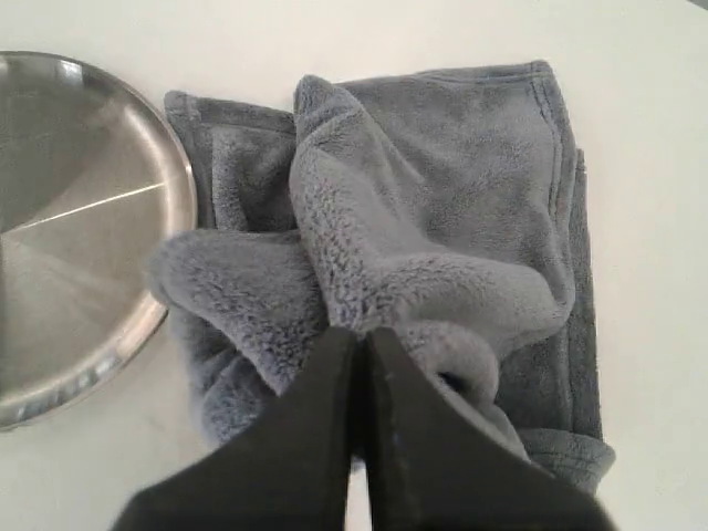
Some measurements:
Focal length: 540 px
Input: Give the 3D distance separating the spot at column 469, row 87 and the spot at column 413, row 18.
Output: 80 mm.
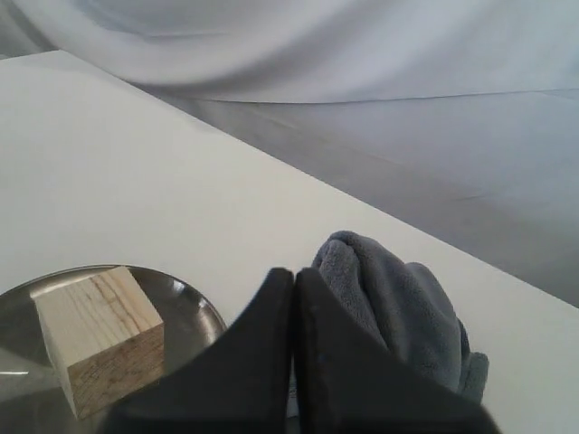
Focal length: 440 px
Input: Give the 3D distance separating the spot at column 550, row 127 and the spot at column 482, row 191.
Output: 213 mm.
